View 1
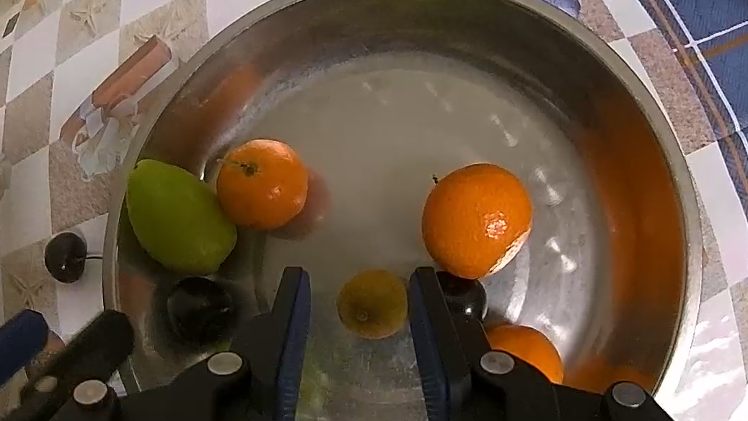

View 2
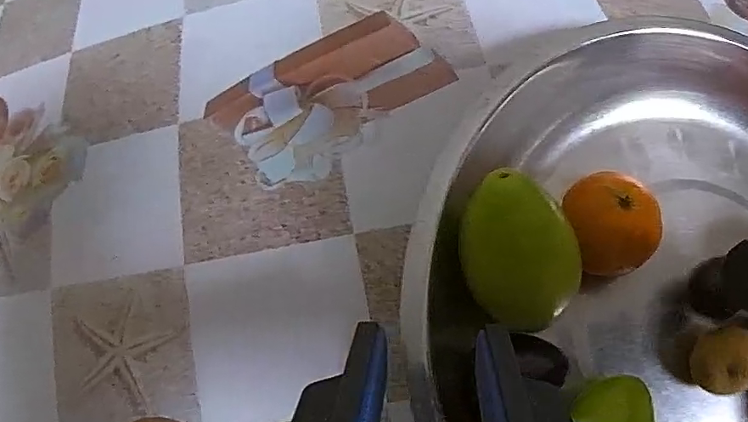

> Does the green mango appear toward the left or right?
right
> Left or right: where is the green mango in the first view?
left
